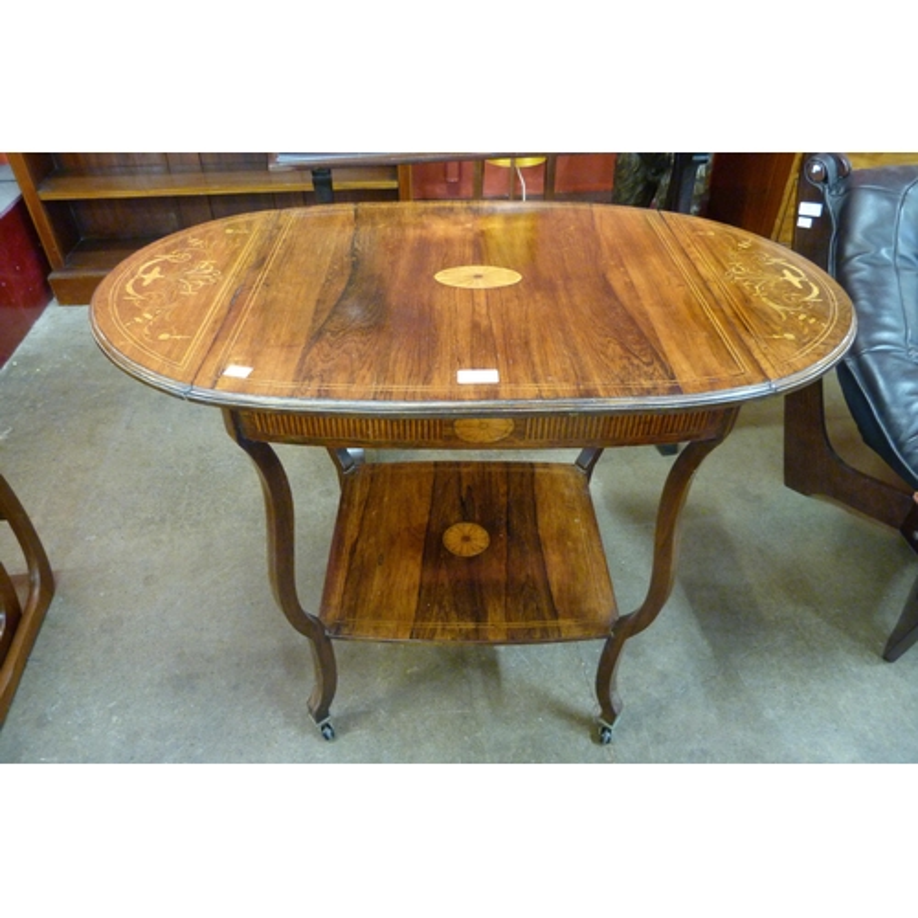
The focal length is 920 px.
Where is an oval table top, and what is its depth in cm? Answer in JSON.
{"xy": [472, 313], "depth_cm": 112.8}
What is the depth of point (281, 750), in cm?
138.2
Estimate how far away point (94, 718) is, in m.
1.42
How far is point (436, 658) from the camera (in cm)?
152.3
